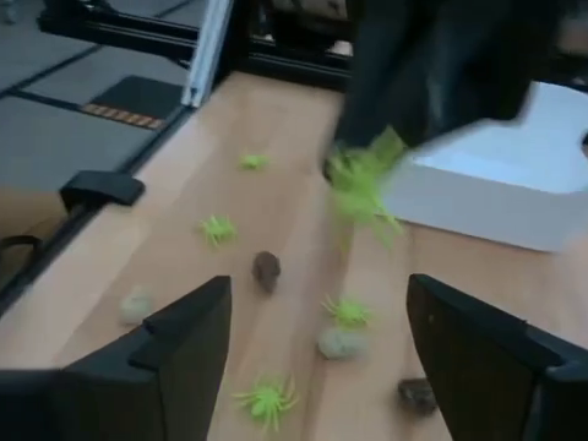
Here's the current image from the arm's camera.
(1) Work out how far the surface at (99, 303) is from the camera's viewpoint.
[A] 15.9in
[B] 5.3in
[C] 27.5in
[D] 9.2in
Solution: D
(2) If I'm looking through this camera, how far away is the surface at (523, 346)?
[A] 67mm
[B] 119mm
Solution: A
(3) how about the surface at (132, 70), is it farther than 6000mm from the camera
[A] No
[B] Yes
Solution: A
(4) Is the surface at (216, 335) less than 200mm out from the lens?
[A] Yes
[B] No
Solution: A
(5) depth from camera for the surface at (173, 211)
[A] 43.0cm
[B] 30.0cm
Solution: B
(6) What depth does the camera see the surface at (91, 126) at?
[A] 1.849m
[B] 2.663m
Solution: A
